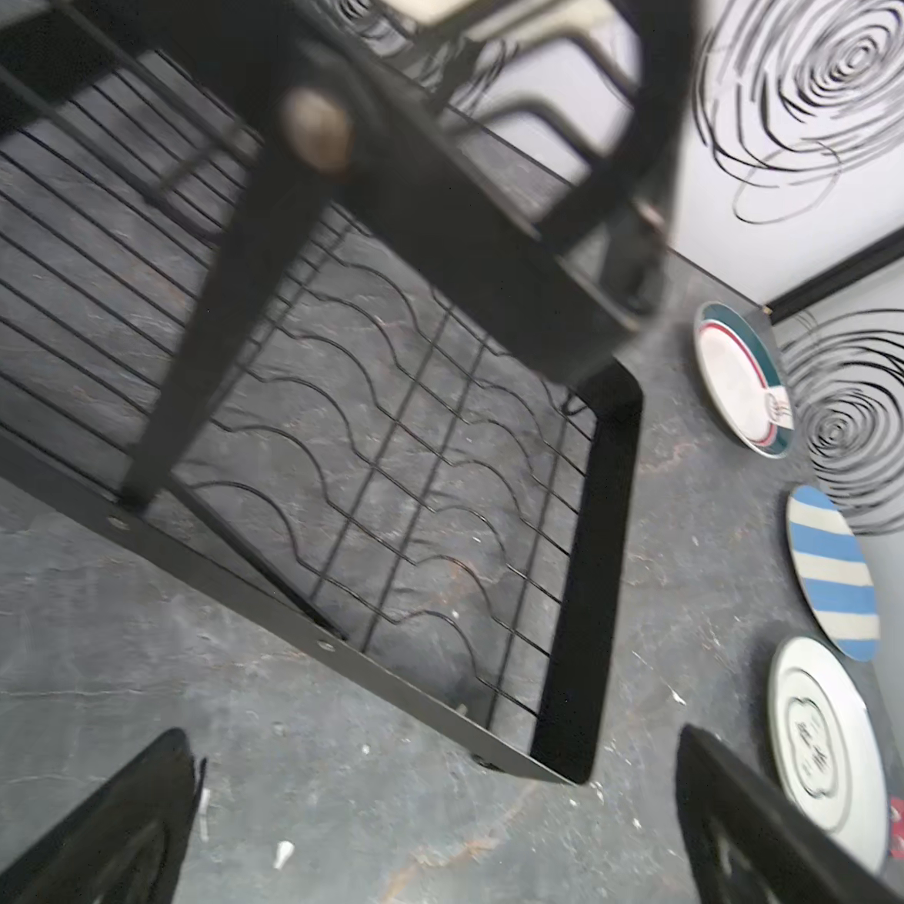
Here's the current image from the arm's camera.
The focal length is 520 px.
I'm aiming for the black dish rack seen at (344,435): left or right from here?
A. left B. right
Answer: A
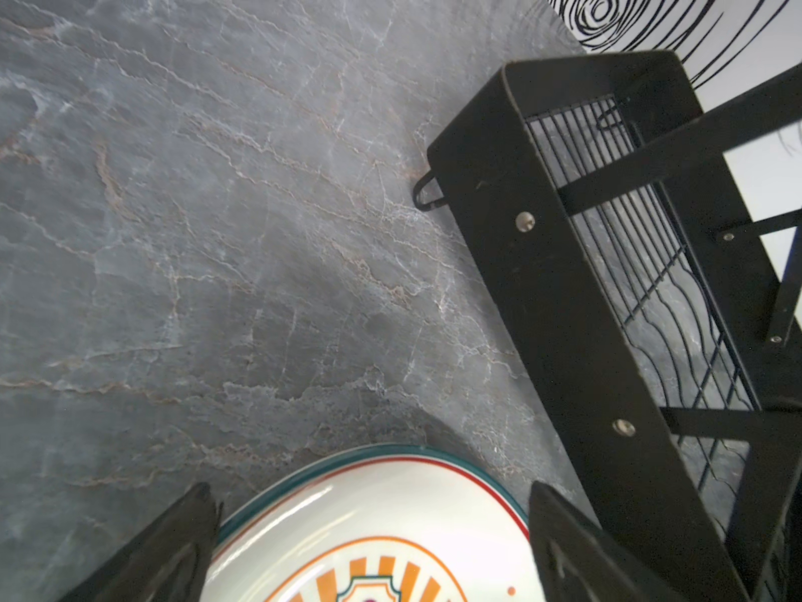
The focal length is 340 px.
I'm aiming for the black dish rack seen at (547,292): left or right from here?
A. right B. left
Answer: A
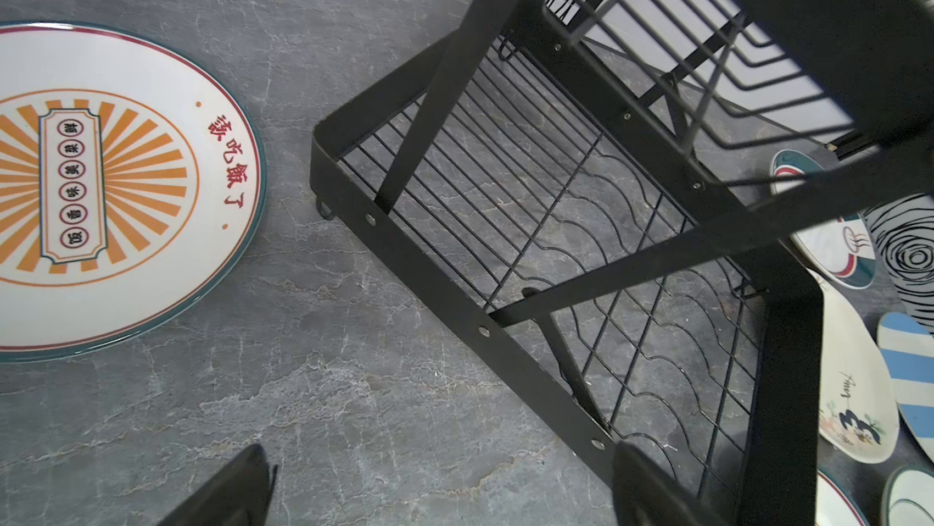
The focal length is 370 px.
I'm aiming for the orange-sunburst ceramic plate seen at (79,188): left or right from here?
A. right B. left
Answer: B
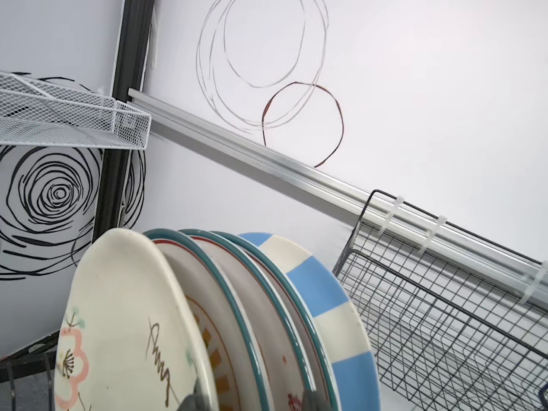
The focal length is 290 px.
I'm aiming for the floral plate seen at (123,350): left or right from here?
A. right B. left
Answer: B
